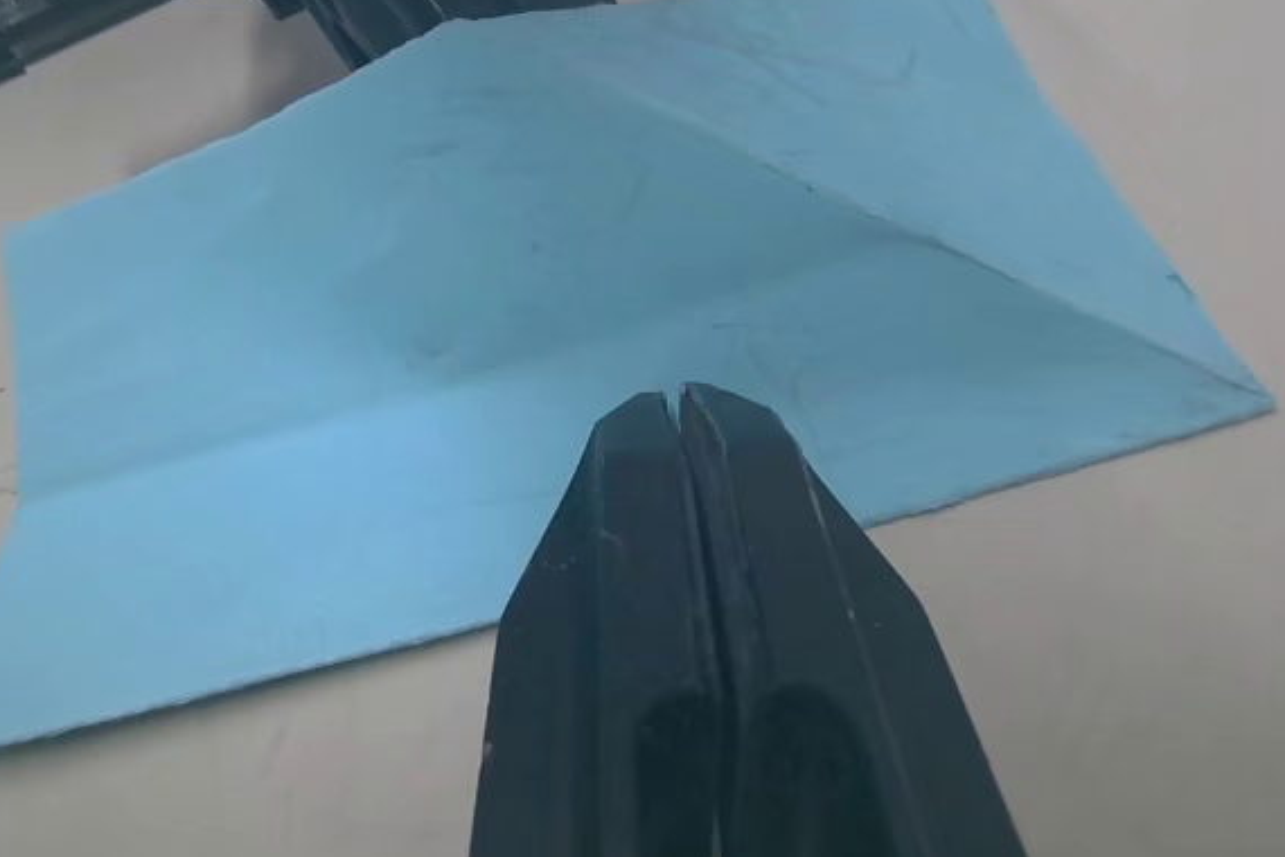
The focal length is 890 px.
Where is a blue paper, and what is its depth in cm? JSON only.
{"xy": [325, 352], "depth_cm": 11.4}
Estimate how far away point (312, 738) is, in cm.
9.3
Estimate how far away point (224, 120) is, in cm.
14.7
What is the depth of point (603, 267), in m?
0.111
